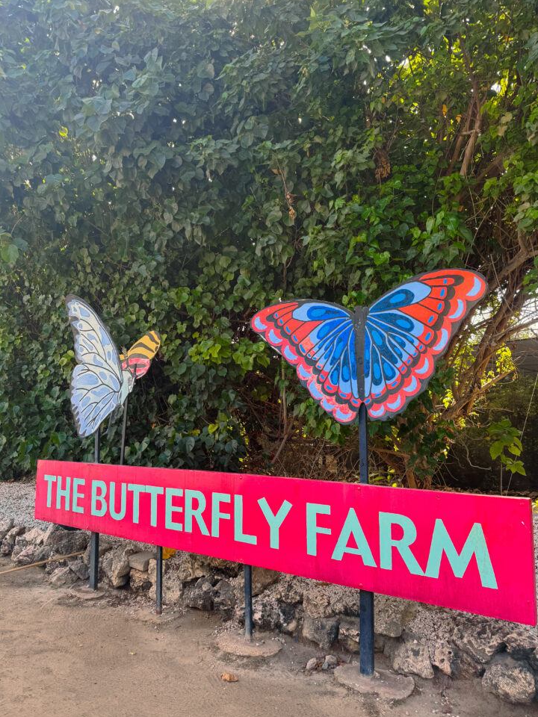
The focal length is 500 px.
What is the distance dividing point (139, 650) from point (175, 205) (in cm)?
314

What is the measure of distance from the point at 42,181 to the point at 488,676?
493cm

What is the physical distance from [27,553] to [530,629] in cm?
417

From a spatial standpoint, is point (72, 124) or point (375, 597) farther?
point (72, 124)

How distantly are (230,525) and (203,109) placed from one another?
3.31 m

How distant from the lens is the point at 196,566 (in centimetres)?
377

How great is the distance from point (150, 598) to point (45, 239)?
366cm

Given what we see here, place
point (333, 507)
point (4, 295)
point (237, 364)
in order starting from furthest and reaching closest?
point (4, 295) → point (237, 364) → point (333, 507)

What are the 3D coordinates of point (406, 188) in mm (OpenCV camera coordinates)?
(1003, -1242, 3638)

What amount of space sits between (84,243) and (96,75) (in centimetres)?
152

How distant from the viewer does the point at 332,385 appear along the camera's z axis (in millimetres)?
2833

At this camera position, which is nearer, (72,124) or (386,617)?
(386,617)

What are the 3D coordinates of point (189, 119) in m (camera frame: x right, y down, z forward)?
(-0.67, -2.00, 4.19)

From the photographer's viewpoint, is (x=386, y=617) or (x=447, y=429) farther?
(x=447, y=429)

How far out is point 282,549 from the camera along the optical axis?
280 centimetres

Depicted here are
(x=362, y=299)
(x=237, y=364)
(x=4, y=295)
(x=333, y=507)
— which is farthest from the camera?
(x=4, y=295)

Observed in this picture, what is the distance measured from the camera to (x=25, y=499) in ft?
20.2

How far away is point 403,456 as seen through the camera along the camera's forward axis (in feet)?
13.3

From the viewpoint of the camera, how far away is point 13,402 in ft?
19.7

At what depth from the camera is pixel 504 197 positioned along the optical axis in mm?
3596

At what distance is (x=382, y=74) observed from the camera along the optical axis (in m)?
3.44

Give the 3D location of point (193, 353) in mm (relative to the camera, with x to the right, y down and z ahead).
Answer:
(-625, -40, 4140)

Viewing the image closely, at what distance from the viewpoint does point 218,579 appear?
3658 millimetres
